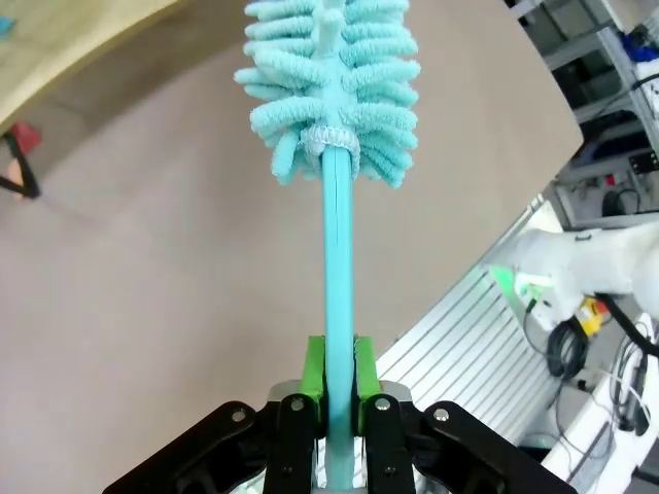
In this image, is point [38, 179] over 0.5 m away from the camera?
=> no
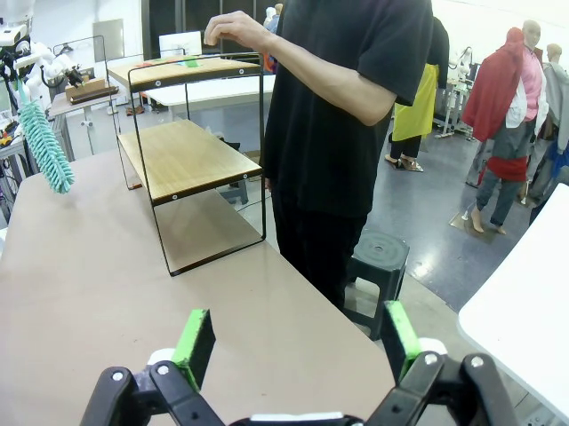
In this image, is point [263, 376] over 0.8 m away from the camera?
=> no
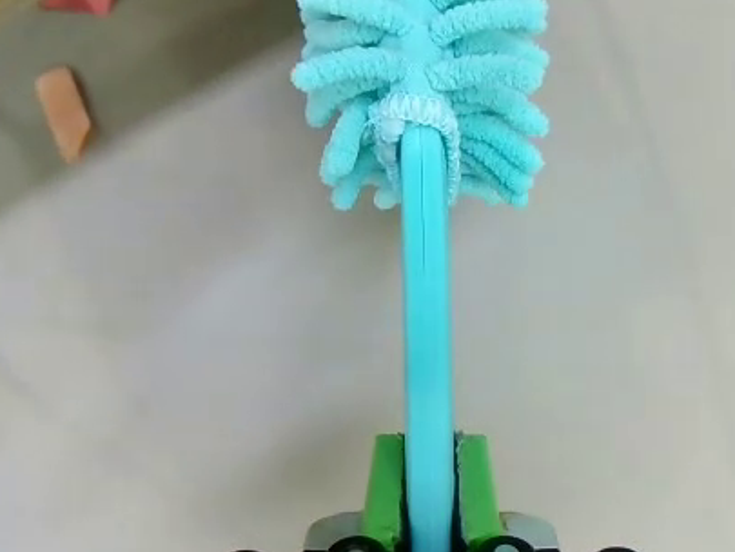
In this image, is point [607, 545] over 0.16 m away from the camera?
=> yes
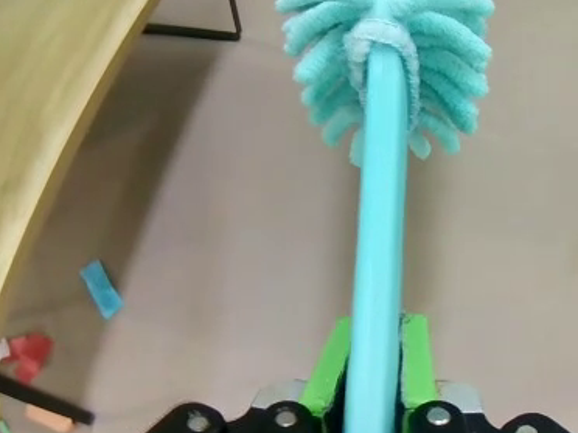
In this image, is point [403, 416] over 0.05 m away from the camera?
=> yes
